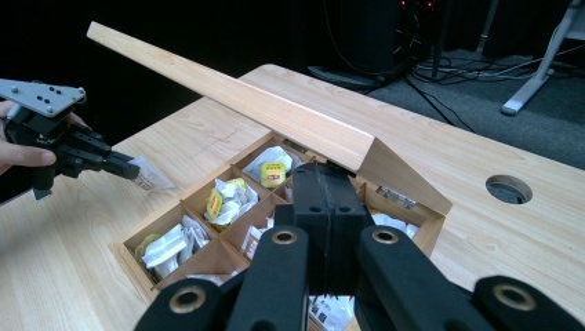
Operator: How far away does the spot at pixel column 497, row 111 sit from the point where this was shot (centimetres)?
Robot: around 152.0 centimetres
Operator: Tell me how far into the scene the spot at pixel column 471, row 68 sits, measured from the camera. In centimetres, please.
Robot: around 184.3 centimetres
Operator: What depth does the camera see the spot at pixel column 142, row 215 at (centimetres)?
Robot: around 41.3 centimetres
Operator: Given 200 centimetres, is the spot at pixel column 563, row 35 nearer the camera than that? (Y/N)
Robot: Y
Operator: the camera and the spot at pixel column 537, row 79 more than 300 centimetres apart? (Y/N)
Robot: N
